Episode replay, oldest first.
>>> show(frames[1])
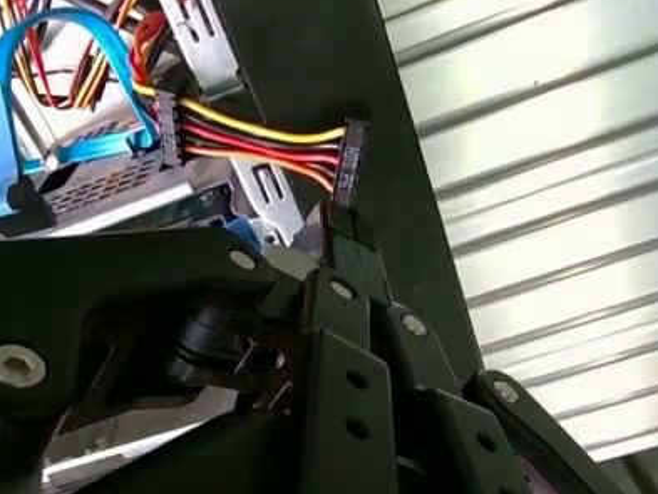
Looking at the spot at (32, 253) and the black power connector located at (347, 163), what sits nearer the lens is the spot at (32, 253).
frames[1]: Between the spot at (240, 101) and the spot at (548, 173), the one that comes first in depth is the spot at (240, 101).
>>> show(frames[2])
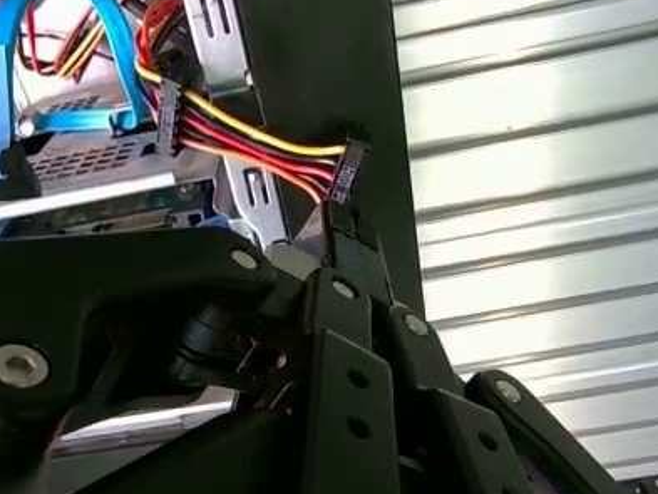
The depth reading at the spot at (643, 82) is 36.0 cm.
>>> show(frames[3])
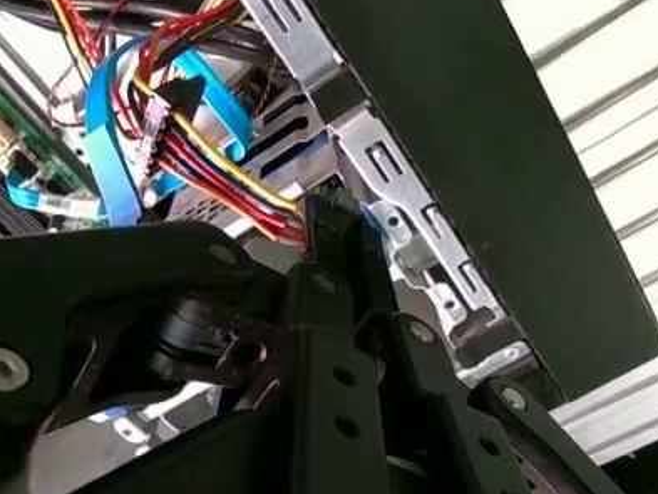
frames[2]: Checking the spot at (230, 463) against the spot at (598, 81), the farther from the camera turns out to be the spot at (598, 81).
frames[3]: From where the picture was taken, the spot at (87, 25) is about 25.0 cm away.
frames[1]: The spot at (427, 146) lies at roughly 37.0 cm from the camera.
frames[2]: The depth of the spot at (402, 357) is 11.6 cm.
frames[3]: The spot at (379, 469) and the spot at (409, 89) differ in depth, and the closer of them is the spot at (379, 469).
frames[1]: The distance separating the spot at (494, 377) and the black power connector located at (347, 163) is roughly 6.6 cm.
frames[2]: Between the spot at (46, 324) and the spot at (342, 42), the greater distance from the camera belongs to the spot at (342, 42).
